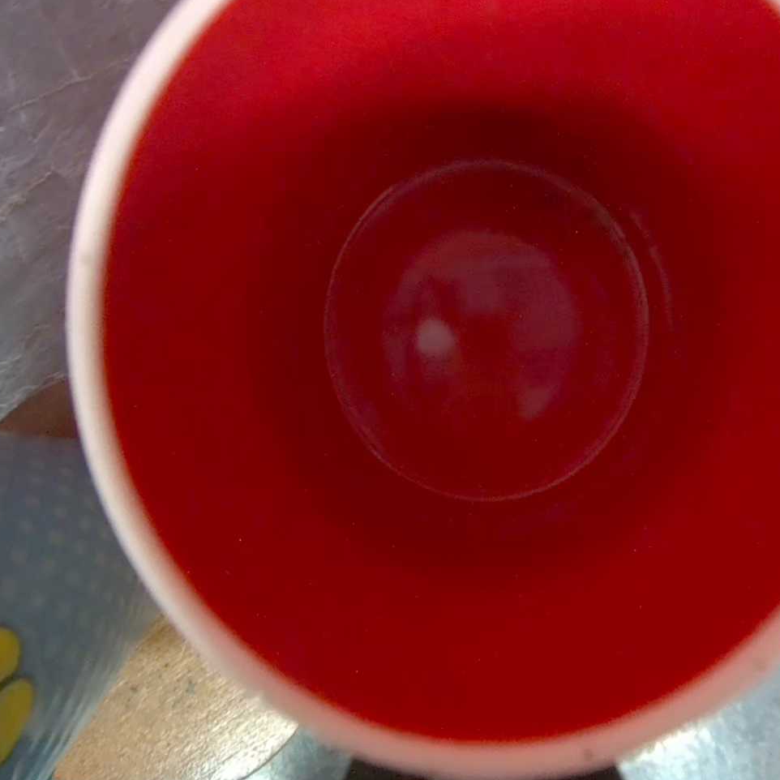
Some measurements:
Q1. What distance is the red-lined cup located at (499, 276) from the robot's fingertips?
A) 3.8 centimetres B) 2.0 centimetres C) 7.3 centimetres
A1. C

